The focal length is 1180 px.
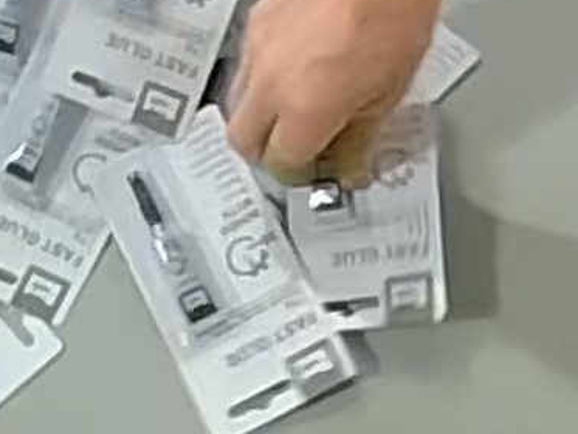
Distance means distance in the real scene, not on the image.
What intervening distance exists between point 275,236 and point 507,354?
0.13 m

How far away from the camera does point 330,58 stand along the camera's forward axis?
52.1 centimetres

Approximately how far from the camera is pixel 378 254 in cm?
58.1

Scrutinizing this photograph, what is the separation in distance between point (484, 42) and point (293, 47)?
0.16 m

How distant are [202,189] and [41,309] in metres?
0.10

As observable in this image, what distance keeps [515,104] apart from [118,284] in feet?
0.75

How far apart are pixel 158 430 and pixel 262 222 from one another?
0.12 meters

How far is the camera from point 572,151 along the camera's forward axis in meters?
0.62

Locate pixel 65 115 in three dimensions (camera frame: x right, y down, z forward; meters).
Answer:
(-0.115, -0.052, 0.610)

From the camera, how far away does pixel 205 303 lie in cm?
58.8

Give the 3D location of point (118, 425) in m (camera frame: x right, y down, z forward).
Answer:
(-0.084, 0.102, 0.576)

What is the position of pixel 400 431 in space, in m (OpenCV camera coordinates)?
(0.054, 0.104, 0.573)

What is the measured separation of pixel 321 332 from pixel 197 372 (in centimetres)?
6.5

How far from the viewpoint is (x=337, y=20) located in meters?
0.52

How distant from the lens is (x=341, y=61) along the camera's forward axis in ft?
1.71

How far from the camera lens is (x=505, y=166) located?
0.61m

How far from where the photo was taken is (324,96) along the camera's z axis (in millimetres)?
527

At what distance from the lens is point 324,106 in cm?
52.8
